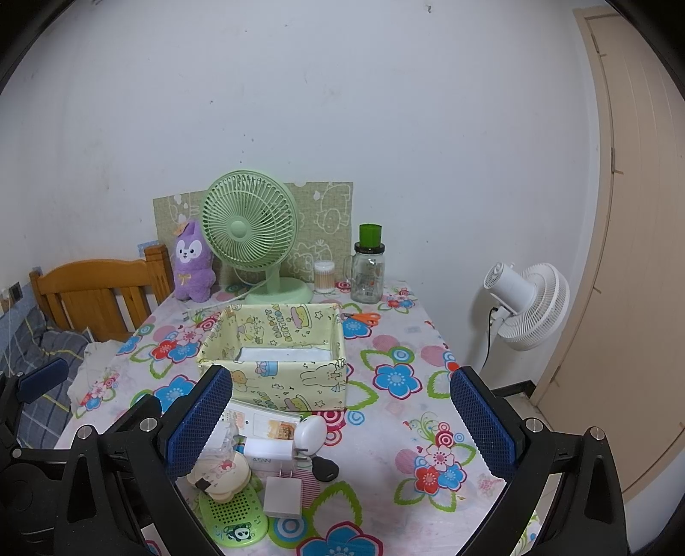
<question>the depth at the spot at pixel 210,204?</question>
<answer>46.2 cm</answer>
<question>Tell me the distance from the viewpoint to the spot at pixel 310,164.</question>
<answer>62.4 cm</answer>
<question>how far between the spot at pixel 210,204 and the spot at pixel 310,164</question>
<answer>28.9 cm</answer>
<question>Find which of the spot at pixel 165,115 and the spot at pixel 472,309 lies farther from the camera.</question>
<answer>The spot at pixel 472,309</answer>
<question>Let me check the distance from the spot at pixel 472,309 to the spot at pixel 165,115.</question>
<answer>118.4 cm</answer>
<question>What's the camera's distance to the spot at pixel 479,241?</question>
<answer>75.2 cm</answer>
<question>Distance of the spot at pixel 163,331 from the lens?</question>
<answer>51.1 cm</answer>
<question>Is the spot at pixel 498,321 out past 160 cm from the camera?</question>
<answer>No</answer>
